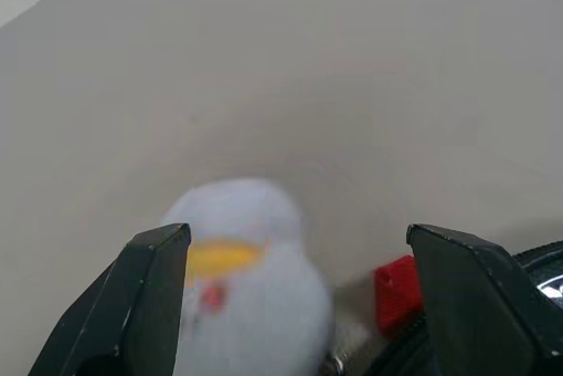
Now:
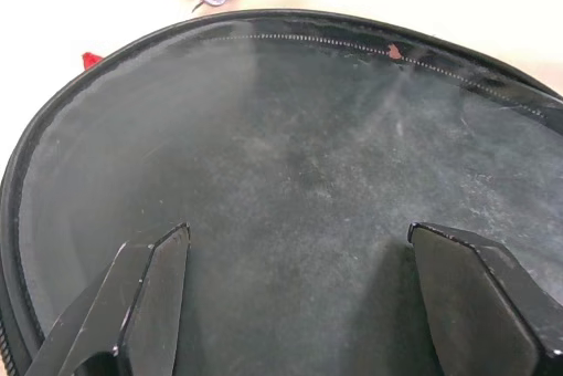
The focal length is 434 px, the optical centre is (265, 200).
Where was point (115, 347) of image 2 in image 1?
moved
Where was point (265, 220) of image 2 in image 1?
out of view
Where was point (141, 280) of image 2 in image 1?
moved
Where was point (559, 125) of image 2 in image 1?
out of view
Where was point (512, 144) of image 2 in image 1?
out of view
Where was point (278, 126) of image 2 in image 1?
out of view
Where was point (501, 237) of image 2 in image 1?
out of view
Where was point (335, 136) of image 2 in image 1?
out of view
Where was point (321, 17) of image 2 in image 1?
out of view
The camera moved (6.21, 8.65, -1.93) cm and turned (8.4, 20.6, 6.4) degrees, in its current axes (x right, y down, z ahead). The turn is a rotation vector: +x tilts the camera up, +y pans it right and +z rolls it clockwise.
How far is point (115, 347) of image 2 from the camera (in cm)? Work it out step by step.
Same point in image 1: it moved, so can't triangulate
Estimated depth ≈ 5.8 cm
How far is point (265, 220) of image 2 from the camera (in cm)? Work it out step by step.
Same point in image 1: out of view, so can't triangulate
Estimated depth ≈ 11.8 cm
